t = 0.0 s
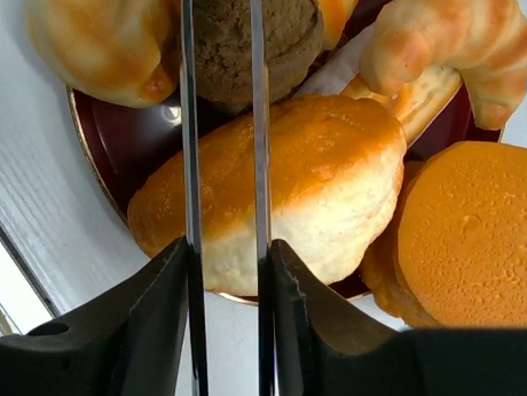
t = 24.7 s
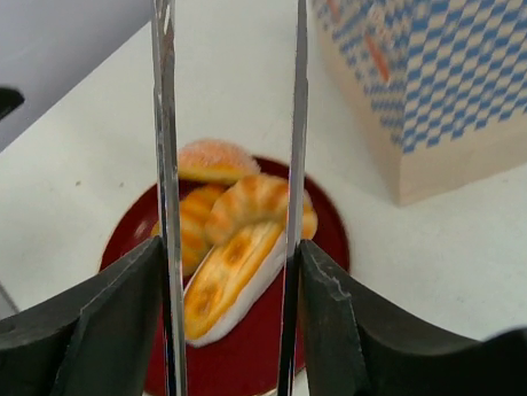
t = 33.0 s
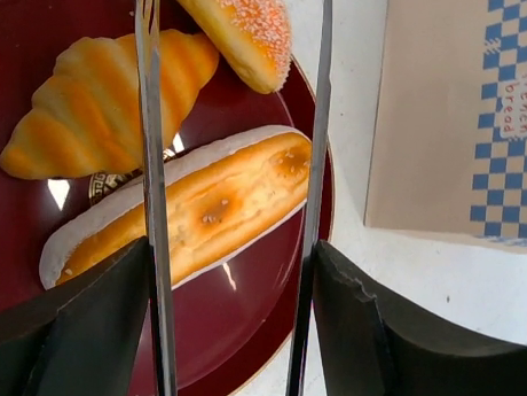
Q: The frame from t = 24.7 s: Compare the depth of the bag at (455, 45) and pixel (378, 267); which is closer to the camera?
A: the bag at (455, 45)
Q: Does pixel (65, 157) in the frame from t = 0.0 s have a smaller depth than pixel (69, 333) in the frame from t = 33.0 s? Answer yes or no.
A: no
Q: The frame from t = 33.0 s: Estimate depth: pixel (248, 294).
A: 34.4 centimetres
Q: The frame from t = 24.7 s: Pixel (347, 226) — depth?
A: 52.4 centimetres
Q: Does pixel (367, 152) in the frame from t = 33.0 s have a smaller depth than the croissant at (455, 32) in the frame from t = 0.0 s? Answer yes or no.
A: no
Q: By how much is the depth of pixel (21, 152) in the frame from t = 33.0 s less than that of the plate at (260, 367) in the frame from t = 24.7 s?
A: 22.3 centimetres
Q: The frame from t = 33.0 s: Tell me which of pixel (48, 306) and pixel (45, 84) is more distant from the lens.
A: pixel (45, 84)
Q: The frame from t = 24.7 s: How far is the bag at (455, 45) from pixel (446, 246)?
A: 23.2 centimetres
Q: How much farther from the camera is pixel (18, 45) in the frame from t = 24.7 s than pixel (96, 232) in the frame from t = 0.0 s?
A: 45.5 centimetres
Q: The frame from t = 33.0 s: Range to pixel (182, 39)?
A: 28.1 centimetres
